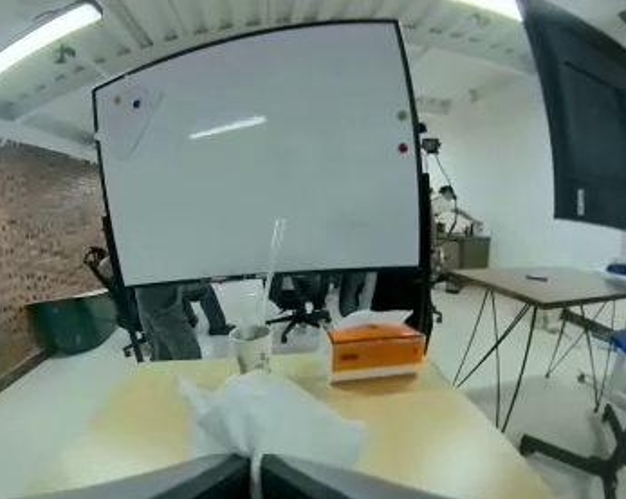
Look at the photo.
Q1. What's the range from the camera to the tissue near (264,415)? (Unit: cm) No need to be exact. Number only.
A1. 9

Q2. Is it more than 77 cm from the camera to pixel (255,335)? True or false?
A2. False.

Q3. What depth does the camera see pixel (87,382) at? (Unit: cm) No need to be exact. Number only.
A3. 150

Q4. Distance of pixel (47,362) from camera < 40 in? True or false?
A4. False.

